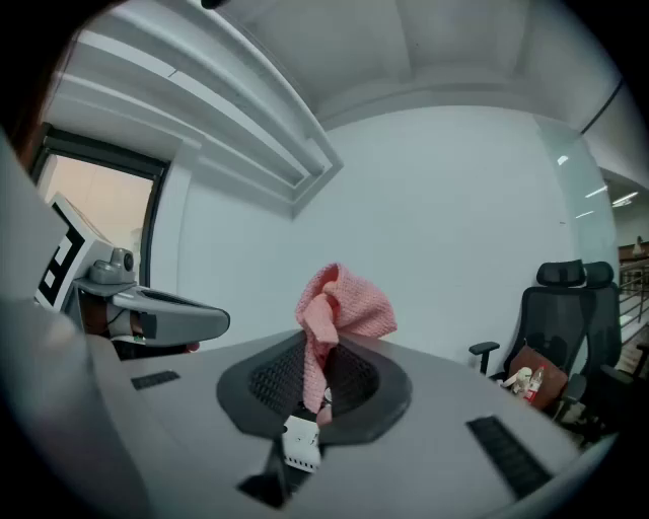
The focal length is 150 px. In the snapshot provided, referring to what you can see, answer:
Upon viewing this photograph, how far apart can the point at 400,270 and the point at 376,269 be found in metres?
0.161

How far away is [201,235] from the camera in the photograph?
0.719m

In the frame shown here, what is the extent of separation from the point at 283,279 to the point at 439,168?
1520mm

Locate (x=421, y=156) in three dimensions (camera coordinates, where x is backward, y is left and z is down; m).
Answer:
(-0.934, -0.763, -0.763)

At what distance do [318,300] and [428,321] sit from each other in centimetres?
111.6

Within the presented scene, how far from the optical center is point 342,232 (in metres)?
1.192

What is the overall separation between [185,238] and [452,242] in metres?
1.577

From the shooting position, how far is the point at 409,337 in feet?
2.944

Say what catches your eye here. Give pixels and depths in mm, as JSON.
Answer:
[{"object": "cloth", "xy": [346, 303], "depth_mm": 99}]

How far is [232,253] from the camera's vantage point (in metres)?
0.893

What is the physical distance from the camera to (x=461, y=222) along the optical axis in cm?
79.8

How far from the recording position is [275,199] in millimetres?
1254

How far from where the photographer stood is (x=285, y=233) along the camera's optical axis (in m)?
1.346

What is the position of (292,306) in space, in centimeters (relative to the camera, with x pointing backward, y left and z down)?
(-135.3, 27.1, 46.8)

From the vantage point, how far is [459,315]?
760 mm

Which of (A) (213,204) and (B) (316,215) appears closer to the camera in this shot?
(A) (213,204)

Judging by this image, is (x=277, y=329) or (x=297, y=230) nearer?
(x=277, y=329)

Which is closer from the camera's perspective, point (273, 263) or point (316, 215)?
point (273, 263)
